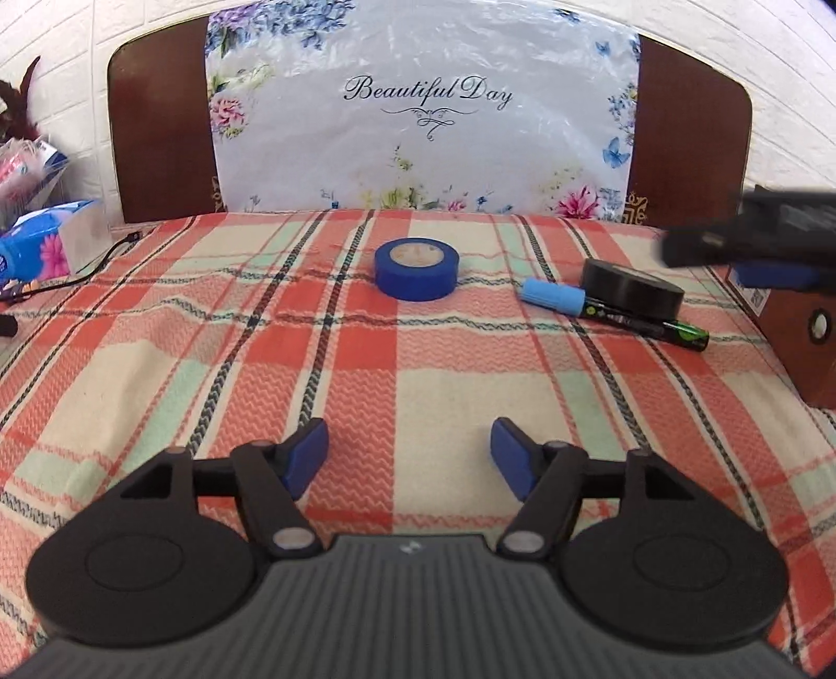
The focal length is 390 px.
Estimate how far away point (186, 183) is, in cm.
37.8
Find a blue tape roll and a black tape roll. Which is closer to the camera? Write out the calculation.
Blue tape roll: at (413, 269), depth ~ 23.4 cm
Black tape roll: at (625, 288), depth ~ 20.8 cm
Comparison: 20.8 < 23.4
Closer to the camera: black tape roll
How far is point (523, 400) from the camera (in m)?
0.170
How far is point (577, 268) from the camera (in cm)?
28.0
